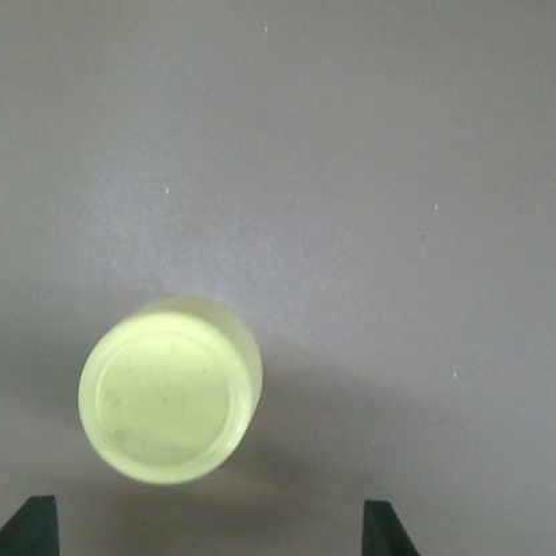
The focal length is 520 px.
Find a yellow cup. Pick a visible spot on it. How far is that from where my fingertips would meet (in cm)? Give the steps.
Where the fingertips would meet: pixel (214, 513), depth ≈ 16.4 cm
Yellow cup: pixel (172, 379), depth ≈ 16.0 cm
Forward = object depth − fingertip depth = 16.0 − 16.4 = -0.4 cm
Right of the fingertips ≈ -1.3 cm
Down from the fingertips ≈ -4.3 cm
Total distance = √(forward² + right² + down²) = √((-0.4)² + (-1.3)² + (-4.3)²) = 4.5 cm
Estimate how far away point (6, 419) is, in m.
0.24
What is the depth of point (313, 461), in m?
0.25
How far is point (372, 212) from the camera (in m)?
0.25
